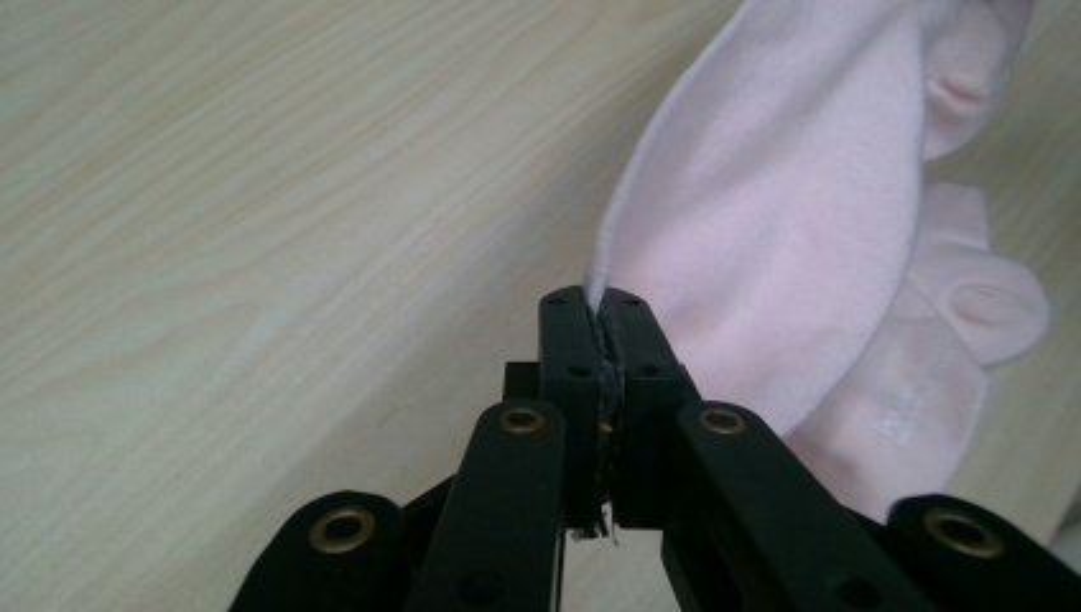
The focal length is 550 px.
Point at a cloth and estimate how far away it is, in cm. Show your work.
Pixel: (755, 235)
Endpoints: (642, 139), (916, 220)
Span in pixels = sqrt((916 - 642)^2 + (220 - 139)^2) = 286 px
True span: about 6.0 cm
Distance = focal length * true span / span in pixels = 550 * 6.0 / 286 = 11.5 cm
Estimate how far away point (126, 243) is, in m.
0.187
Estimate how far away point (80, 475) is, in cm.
16.1
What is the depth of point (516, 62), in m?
0.237
